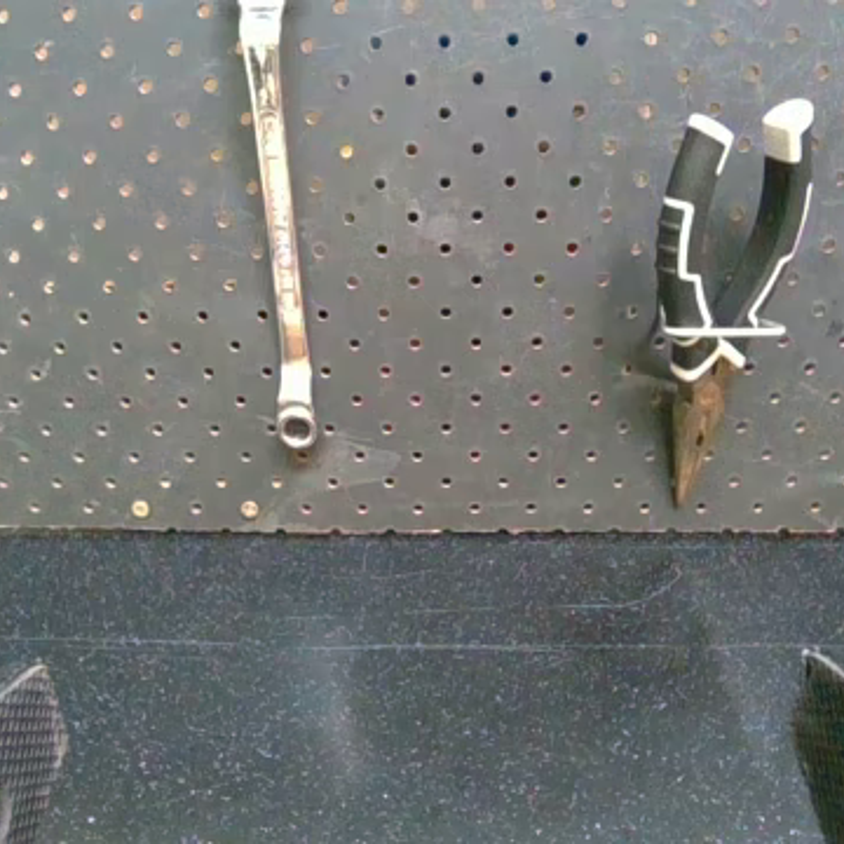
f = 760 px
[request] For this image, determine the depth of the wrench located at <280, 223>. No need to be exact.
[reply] About 31 cm.
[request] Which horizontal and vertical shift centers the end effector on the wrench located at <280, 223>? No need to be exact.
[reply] Left by 7 cm and up by 1 cm.
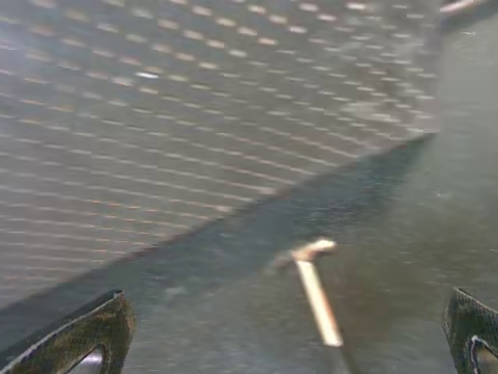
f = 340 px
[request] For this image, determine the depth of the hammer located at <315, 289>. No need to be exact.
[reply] About 33 cm.
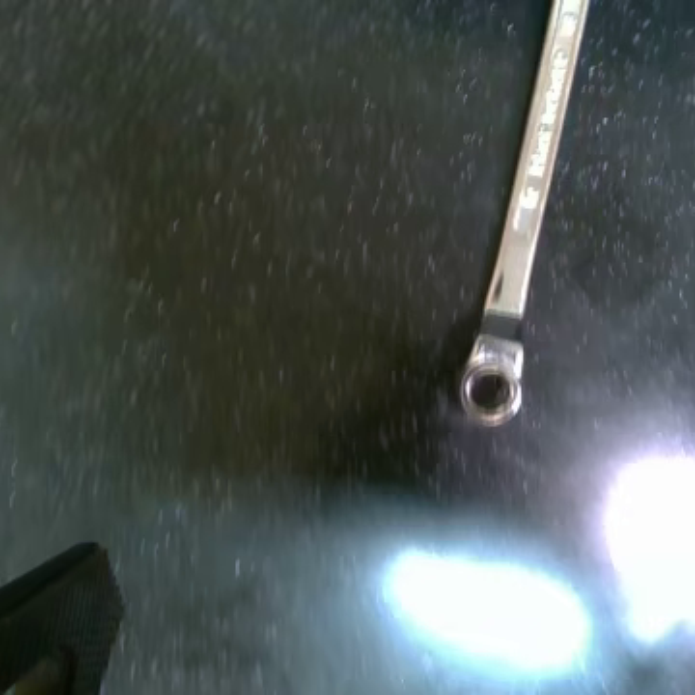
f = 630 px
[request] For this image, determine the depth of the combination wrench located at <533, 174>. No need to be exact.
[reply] About 20 cm.
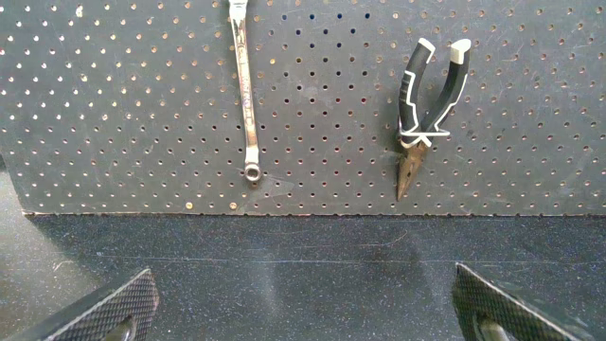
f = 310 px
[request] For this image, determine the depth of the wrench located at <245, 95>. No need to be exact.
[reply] About 31 cm.
